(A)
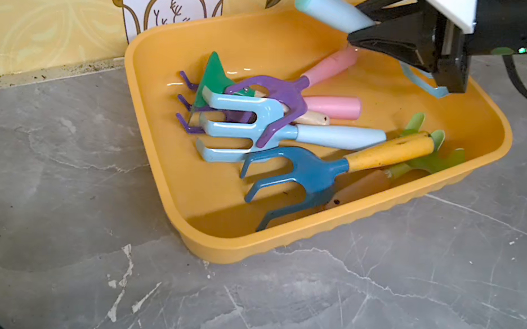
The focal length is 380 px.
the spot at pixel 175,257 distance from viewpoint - 33.0 cm
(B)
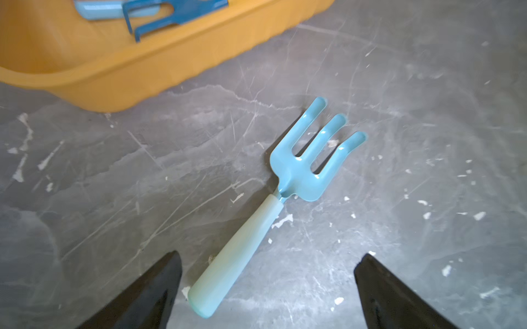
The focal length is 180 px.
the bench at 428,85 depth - 24.8 cm
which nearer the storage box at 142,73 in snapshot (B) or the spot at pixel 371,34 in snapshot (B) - the storage box at 142,73 in snapshot (B)
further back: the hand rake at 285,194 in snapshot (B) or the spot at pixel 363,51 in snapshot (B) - the spot at pixel 363,51 in snapshot (B)
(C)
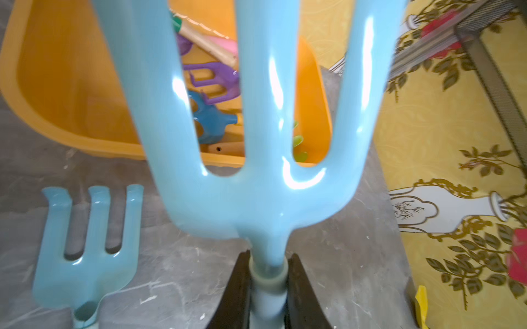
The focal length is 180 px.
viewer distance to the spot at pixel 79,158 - 17.5 cm
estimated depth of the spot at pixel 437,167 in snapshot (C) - 52.3 cm
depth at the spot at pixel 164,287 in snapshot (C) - 18.7 cm
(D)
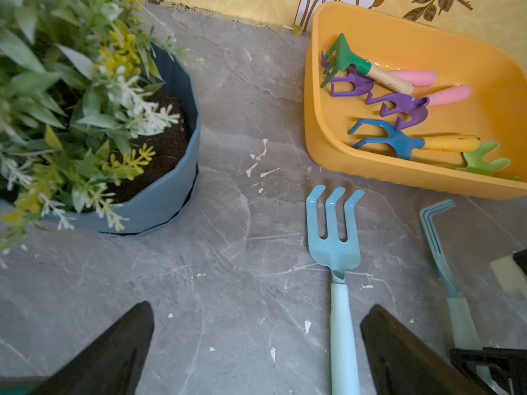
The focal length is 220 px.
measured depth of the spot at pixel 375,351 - 9.0 cm
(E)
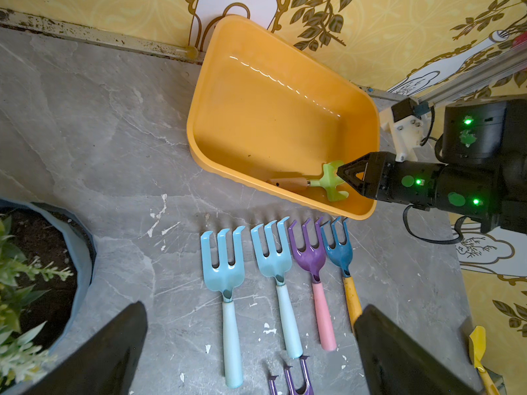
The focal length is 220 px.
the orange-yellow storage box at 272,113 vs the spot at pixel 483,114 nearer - the spot at pixel 483,114
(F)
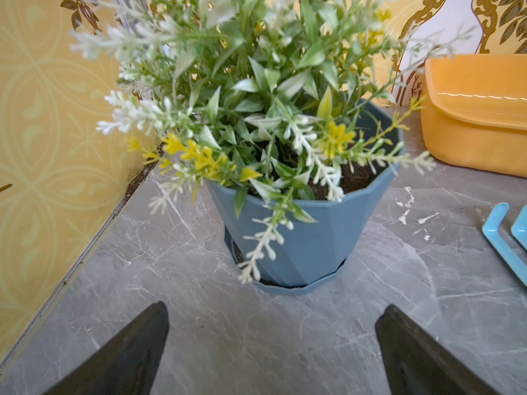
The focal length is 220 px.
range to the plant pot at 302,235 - 11.8 cm
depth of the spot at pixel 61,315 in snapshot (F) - 21.1 cm
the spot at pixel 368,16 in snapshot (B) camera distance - 26.1 cm
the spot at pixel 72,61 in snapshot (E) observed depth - 28.3 cm
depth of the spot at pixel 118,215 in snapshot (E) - 28.5 cm
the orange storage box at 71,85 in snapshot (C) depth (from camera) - 18.5 cm
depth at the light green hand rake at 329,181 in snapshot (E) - 42.5 cm
